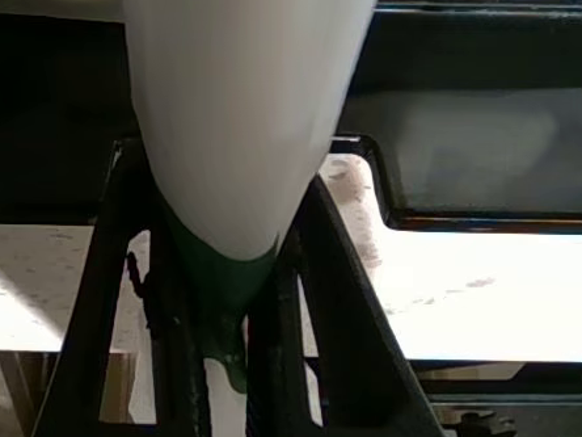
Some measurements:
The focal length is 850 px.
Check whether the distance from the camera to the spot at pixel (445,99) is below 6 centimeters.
No
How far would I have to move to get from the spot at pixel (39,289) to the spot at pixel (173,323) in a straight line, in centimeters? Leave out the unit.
15.8
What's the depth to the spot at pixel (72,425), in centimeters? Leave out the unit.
8.4
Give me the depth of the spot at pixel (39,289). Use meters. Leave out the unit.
0.247
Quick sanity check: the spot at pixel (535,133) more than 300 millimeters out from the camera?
No
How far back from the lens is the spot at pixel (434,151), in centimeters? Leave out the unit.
14.4
